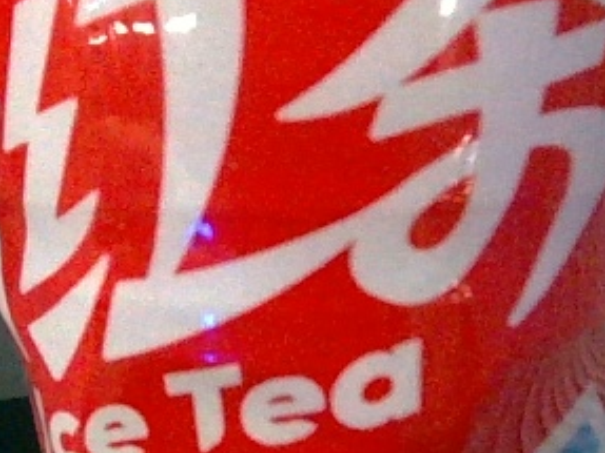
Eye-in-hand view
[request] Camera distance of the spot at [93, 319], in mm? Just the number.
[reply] 63
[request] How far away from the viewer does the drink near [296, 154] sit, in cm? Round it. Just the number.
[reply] 6
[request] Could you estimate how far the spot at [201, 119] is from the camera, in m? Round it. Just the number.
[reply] 0.06
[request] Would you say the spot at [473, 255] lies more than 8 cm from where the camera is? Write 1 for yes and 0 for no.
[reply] 0
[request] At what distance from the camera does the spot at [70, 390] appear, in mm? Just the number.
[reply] 64
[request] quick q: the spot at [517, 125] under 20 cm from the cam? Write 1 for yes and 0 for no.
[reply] 1
